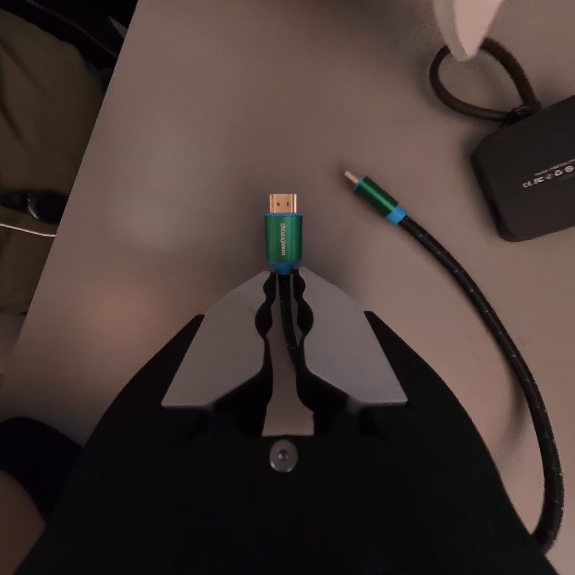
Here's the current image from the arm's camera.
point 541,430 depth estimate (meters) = 0.125
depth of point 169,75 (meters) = 0.181
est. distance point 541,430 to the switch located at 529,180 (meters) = 0.130
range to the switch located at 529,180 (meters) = 0.125
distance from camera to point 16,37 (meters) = 0.220
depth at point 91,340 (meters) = 0.187
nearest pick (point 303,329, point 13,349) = point 303,329
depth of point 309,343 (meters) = 0.082
